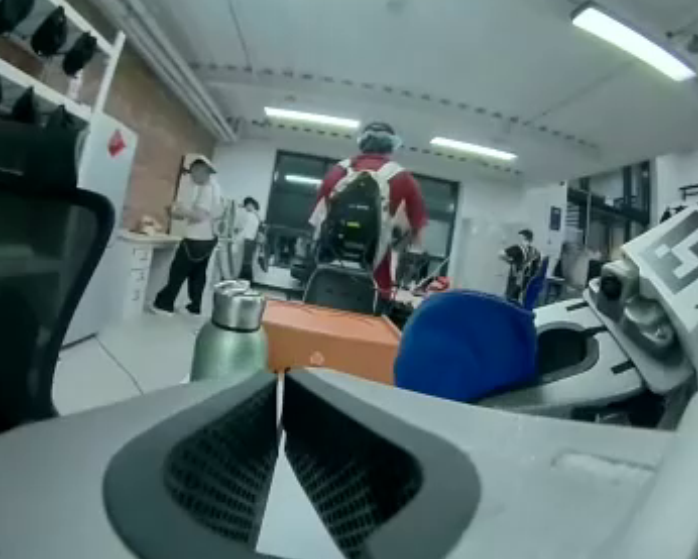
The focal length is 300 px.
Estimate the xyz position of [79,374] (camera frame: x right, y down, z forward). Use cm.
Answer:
(-144.1, 61.3, 131.0)

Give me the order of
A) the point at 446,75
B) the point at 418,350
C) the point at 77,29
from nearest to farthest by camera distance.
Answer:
the point at 418,350, the point at 77,29, the point at 446,75

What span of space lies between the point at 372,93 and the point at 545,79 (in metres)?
1.918

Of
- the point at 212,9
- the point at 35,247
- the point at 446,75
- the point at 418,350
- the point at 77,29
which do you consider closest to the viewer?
the point at 418,350

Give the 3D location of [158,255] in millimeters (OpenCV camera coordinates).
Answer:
(-1887, -183, 2680)

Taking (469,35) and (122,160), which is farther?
(469,35)

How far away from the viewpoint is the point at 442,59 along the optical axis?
250.4 centimetres

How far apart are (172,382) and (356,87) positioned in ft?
11.587

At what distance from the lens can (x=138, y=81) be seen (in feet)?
7.089

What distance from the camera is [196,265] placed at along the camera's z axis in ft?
9.130

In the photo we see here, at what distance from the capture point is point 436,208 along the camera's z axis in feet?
17.919

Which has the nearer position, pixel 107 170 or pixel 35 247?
pixel 35 247

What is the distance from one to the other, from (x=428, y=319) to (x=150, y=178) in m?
3.731

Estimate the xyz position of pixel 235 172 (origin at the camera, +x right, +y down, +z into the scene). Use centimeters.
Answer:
(-189.7, -178.0, 467.1)

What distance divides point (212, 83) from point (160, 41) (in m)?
1.221

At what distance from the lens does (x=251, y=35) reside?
2308mm

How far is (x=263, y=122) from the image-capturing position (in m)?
4.495

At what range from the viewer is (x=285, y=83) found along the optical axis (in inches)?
121.90

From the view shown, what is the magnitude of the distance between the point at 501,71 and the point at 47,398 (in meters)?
3.751

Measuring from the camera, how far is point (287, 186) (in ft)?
15.948

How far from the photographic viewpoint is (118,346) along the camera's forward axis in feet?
5.820

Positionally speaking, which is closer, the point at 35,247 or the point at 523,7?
the point at 35,247

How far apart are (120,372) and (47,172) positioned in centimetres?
154.2
